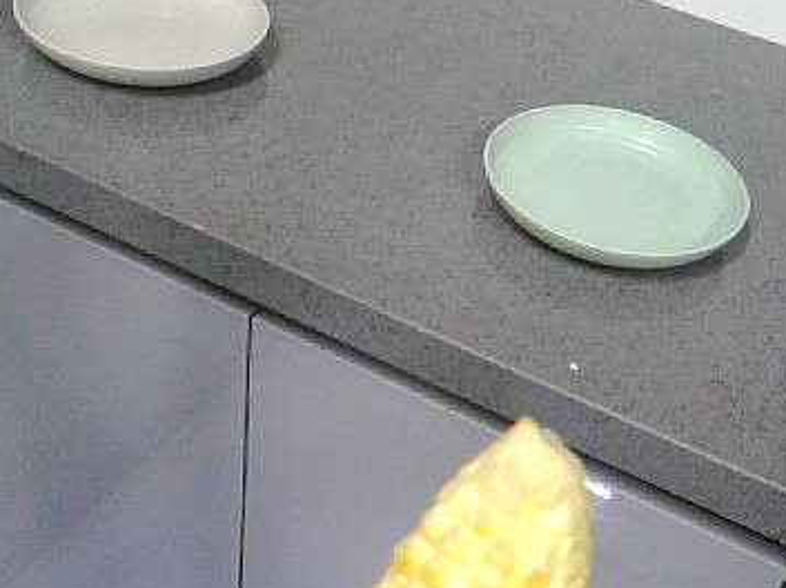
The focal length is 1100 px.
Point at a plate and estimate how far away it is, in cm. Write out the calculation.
Location: (134, 21)
Opposite edges: (16, 21), (268, 21)
Apparent size = 268 − 16 = 252 px
Real size ≈ 19.4 cm
Depth = focal length × real size / apparent size = 1100 × 19.4 / 252 = 84.7 cm
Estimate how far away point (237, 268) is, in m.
0.746
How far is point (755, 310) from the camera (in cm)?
76.3
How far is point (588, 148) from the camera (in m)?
0.868
